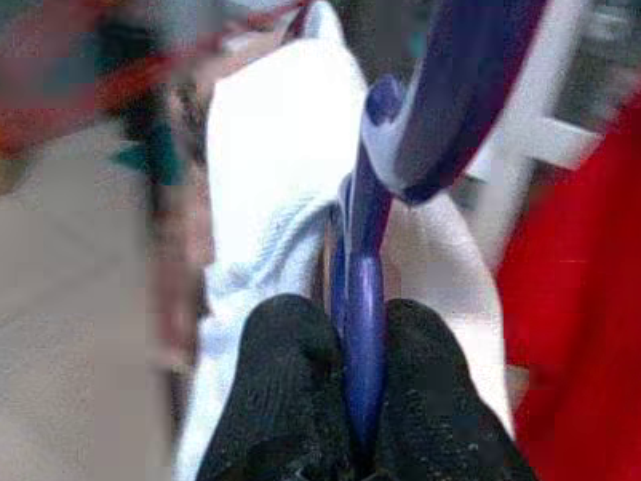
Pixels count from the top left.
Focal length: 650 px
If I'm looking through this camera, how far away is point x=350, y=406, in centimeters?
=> Roughly 7.4 centimeters.
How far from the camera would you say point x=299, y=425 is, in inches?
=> Roughly 2.5 inches.
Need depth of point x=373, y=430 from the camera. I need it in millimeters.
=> Roughly 72 millimeters.
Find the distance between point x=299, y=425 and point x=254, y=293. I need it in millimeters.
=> Roughly 70 millimeters.
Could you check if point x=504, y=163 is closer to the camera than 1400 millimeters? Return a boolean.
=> True
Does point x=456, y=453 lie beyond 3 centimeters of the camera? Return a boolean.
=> True
